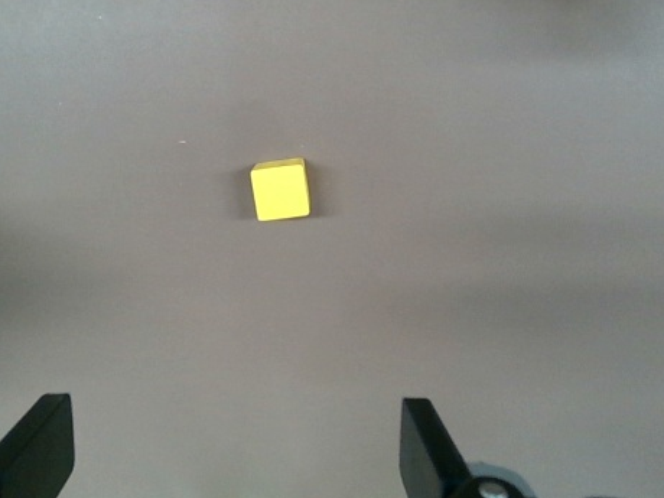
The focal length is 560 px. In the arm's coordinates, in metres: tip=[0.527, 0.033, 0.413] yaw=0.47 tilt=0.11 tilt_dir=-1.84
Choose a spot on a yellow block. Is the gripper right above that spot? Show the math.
Yellow block: at (280, 181)
Where the gripper would land: (293, 193)
Error right in the picture ≈ -0.013 m
Error up in the picture ≈ 0.012 m
Picture right, in the arm's axes = (cos(yaw), sin(yaw)) = (cos(0.47), sin(0.47)) = (0.892, 0.453)
Picture up, in the arm's axes = (-sin(yaw), cos(yaw)) = (-0.453, 0.892)
Move = error right × picture right + error up × picture up = -0.013 × (0.892, 0.453) + 0.012 × (-0.453, 0.892) = (-0.017, 0.005) m
Goal = tip + move = (0.527, 0.033) + (-0.017, 0.005) = (0.510, 0.038) m
Distance to move = √((-0.017)² + 0.005²) = 0.018 m
Lined up (within 0.02 m)? 0.018 < 0.02, so yes
